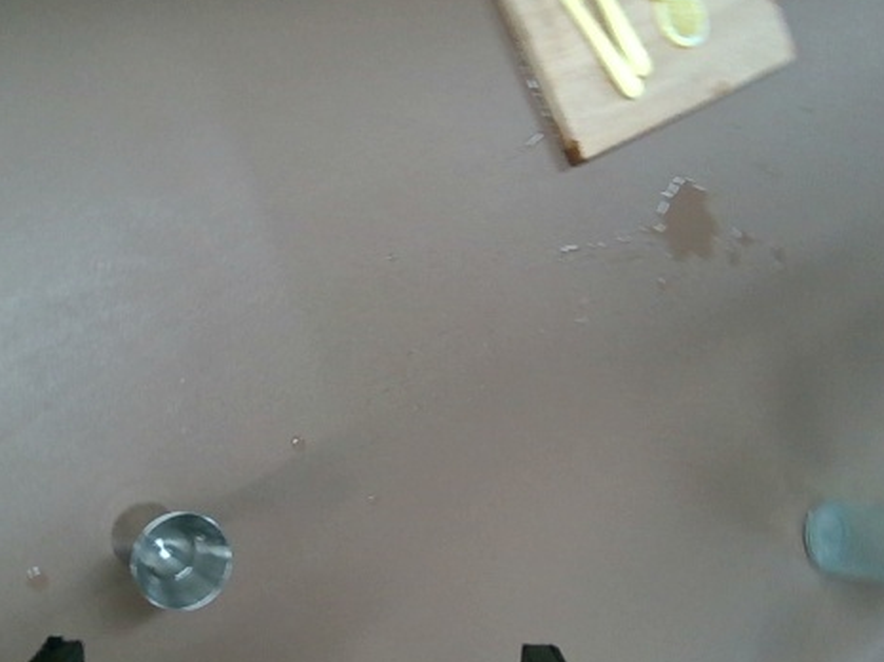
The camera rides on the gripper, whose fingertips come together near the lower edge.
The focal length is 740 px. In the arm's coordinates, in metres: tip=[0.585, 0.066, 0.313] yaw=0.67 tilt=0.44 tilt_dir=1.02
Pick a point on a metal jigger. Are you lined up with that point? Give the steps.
Metal jigger: at (175, 554)
Going straight down, the gripper lands at: (128, 509)
Error right in the picture ≈ 0.009 m
Error up in the picture ≈ -0.011 m
Picture right, in the arm's axes = (cos(yaw), sin(yaw)) = (cos(0.67), sin(0.67)) = (0.784, 0.621)
Picture up, in the arm's axes = (-sin(yaw), cos(yaw)) = (-0.621, 0.784)
Move = error right × picture right + error up × picture up = 0.009 × (0.784, 0.621) + (-0.011) × (-0.621, 0.784) = (0.014, -0.003) m
New position = tip + move = (0.585, 0.066) + (0.014, -0.003) = (0.599, 0.063) m
Distance to move = √(0.014² + (-0.003)²) = 0.014 m
Lined up (within 0.02 m)? 0.014 < 0.02, so yes
